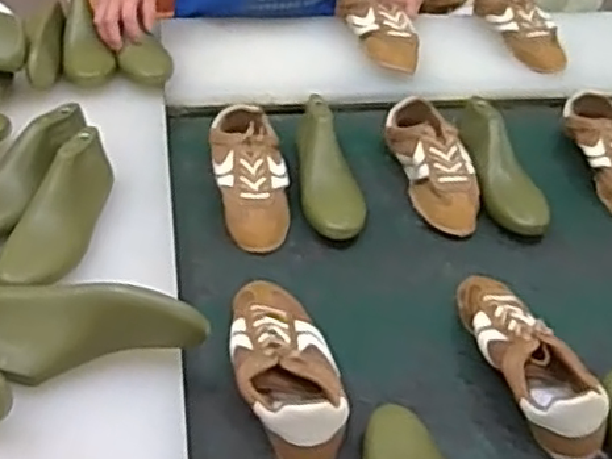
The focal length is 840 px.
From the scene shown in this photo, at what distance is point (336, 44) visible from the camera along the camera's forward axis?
52.53 inches

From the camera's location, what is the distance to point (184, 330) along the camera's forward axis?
83.8cm

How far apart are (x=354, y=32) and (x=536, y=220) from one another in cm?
44.6

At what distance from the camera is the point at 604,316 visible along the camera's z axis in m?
1.04

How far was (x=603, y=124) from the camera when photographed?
1.23 metres

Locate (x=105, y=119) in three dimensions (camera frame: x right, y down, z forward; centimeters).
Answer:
(-28.9, -15.9, 116.3)

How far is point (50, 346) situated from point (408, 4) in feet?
2.88

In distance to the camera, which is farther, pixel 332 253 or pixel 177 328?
pixel 332 253

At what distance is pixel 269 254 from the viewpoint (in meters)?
1.04

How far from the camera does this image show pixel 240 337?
89.3 centimetres

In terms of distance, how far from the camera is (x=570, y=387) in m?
0.91

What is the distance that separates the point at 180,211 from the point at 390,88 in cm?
40.3

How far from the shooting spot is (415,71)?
1323 millimetres

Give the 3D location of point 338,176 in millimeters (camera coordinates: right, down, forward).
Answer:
(38, -72, 1106)

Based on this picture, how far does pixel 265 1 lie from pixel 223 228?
1.613 feet

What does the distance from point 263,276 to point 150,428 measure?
0.27m

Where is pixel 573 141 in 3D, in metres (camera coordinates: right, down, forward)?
(0.382, -0.132, 1.257)

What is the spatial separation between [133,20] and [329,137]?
0.37 m

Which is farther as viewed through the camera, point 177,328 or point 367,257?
point 367,257

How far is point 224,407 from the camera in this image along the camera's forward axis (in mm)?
876
